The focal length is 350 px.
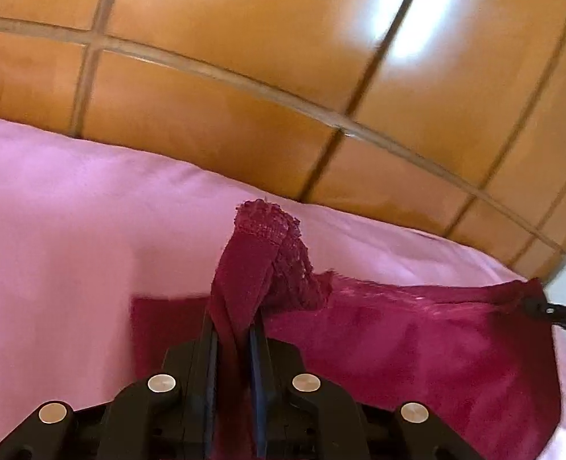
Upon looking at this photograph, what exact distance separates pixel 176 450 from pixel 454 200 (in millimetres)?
726

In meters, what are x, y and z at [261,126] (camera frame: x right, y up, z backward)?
(-0.030, 0.153, -0.505)

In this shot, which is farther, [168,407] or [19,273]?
[19,273]

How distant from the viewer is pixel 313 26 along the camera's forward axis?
16.38 inches

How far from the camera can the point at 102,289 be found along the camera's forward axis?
23.4 centimetres

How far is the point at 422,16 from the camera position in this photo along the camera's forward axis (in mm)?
418

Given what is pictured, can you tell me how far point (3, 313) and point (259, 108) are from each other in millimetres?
418

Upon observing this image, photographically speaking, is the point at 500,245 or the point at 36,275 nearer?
the point at 36,275

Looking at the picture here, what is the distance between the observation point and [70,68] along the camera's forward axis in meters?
0.38

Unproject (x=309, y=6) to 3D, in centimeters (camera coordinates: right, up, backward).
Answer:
(4.4, 29.4, -39.6)

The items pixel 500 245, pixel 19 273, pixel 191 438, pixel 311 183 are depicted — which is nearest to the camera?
pixel 191 438

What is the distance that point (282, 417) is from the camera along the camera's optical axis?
7.2cm

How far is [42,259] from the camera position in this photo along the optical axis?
22.4 cm

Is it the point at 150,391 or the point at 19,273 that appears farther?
the point at 19,273

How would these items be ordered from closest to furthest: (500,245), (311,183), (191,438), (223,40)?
(191,438) → (223,40) → (311,183) → (500,245)

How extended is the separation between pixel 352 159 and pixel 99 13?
44.5 centimetres

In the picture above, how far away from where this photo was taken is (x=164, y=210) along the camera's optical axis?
34.2 centimetres

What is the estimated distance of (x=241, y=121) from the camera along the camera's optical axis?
1.618 ft

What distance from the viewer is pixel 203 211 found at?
0.37 metres

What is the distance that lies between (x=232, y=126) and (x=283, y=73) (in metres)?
0.11

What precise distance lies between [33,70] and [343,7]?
43.9cm

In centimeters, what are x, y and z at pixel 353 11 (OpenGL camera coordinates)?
(10.6, 29.5, -40.6)

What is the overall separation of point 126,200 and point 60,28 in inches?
10.78
